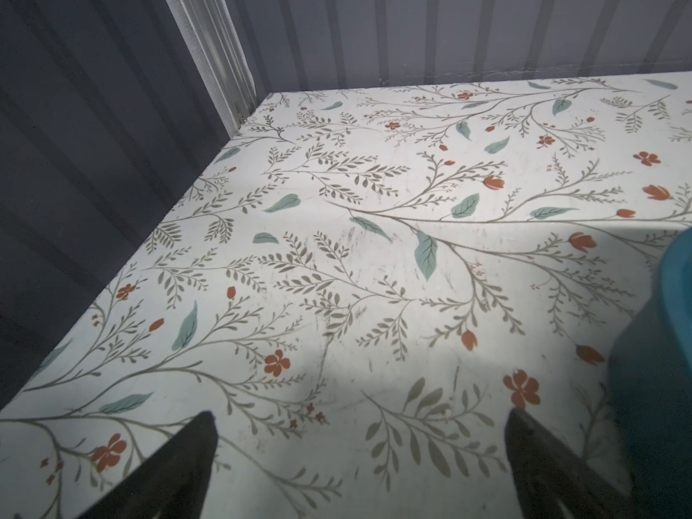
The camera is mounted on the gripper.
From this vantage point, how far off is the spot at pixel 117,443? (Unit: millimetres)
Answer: Around 156 mm.
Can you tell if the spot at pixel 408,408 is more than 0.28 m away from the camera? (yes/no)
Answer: no
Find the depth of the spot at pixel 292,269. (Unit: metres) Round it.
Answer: Around 0.21 m.
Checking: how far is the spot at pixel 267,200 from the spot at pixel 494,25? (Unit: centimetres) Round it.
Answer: Around 30 cm.
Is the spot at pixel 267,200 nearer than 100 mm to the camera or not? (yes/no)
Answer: no
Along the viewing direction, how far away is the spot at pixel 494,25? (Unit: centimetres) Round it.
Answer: I'd estimate 31 cm.
